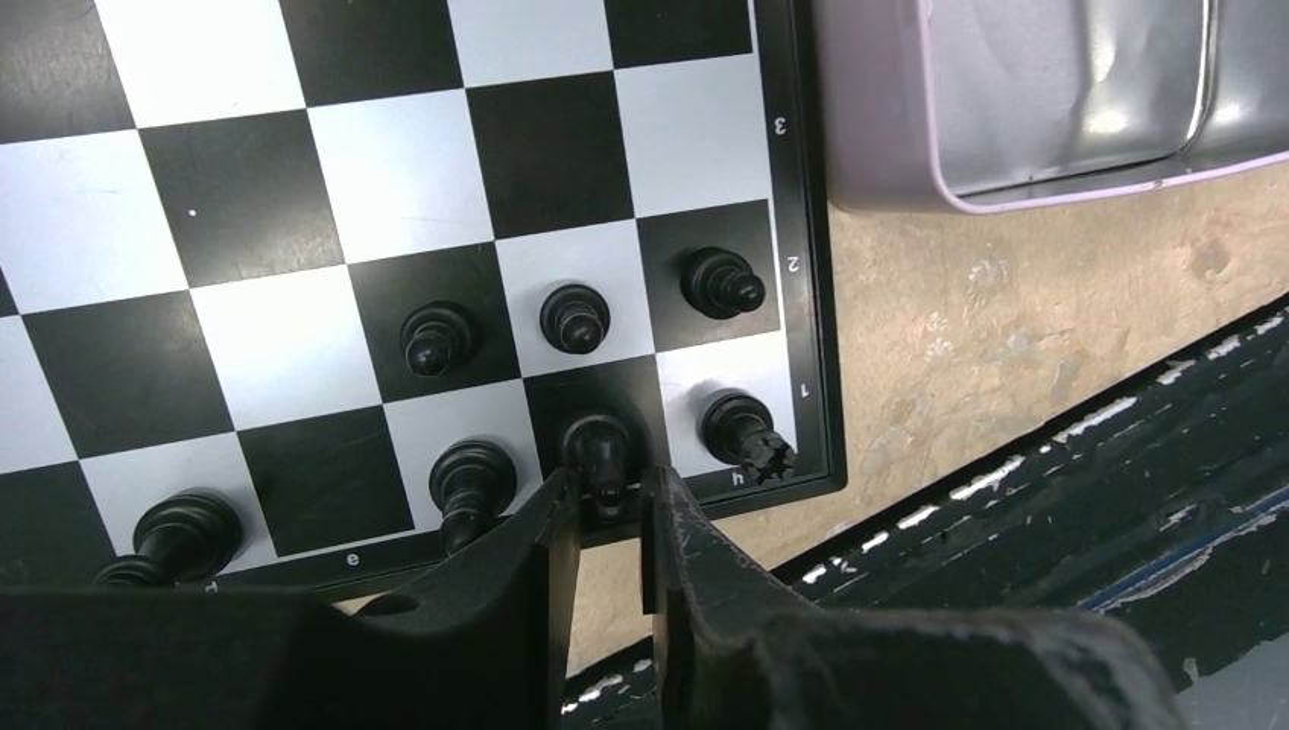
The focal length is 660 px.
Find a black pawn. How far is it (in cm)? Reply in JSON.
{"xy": [722, 288], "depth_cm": 14.6}
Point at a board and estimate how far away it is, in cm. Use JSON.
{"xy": [297, 166], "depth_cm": 13.3}
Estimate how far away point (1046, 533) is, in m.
0.20
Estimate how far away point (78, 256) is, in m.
0.13
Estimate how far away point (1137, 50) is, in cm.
17.4
